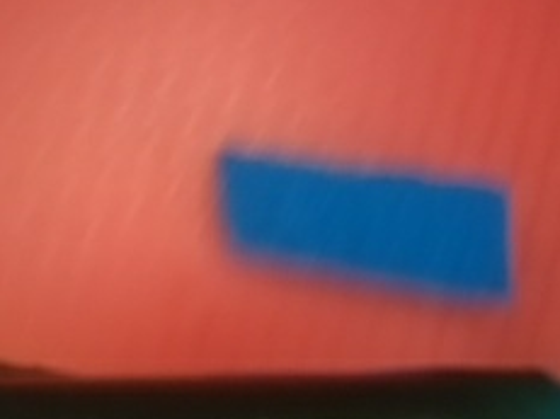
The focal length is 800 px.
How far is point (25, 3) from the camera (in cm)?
19.5
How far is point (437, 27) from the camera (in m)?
0.205
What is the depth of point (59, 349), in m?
0.196
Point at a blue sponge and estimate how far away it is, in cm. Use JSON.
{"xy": [410, 233], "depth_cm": 18.3}
